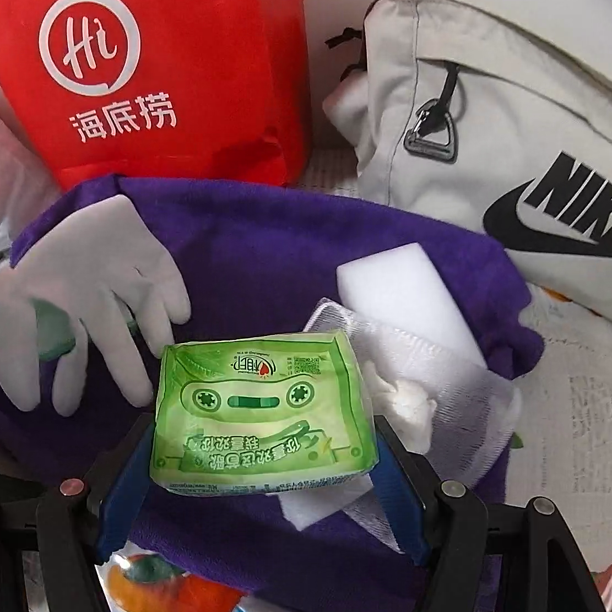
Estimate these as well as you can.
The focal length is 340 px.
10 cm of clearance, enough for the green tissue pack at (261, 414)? yes
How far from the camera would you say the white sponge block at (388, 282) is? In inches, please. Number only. 6.3
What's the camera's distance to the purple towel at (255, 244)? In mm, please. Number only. 220
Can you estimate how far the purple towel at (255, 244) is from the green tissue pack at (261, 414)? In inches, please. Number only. 5.5
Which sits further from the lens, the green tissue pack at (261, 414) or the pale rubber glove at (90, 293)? pale rubber glove
